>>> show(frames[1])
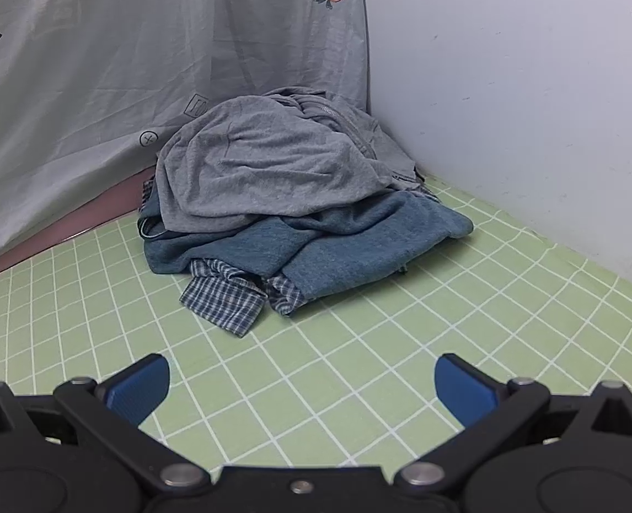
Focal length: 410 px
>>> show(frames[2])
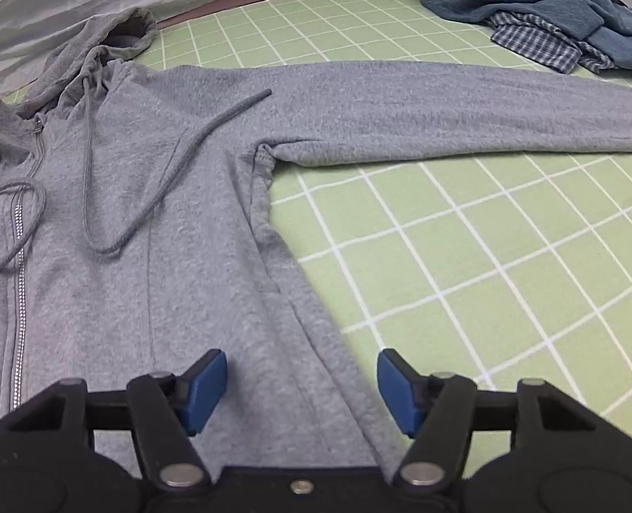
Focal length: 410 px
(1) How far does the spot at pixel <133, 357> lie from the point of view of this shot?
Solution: ~17.5 cm
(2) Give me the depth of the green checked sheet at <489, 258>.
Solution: ~20.6 cm
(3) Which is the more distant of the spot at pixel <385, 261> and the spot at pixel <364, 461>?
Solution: the spot at pixel <385, 261>
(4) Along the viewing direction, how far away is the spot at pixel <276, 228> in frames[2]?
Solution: ~23.1 cm
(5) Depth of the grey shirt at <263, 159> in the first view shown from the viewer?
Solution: ~45.5 cm
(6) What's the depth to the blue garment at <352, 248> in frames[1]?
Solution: ~42.9 cm
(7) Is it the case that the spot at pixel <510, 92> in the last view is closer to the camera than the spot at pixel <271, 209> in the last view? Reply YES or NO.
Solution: NO
